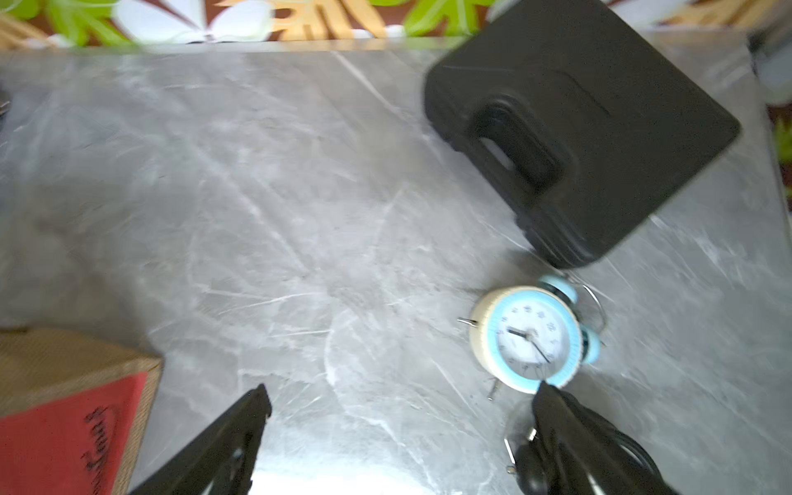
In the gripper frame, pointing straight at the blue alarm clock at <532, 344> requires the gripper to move down.
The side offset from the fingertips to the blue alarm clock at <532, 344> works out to 4.7 inches to the right.
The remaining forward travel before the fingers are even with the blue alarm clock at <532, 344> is 4.7 inches.
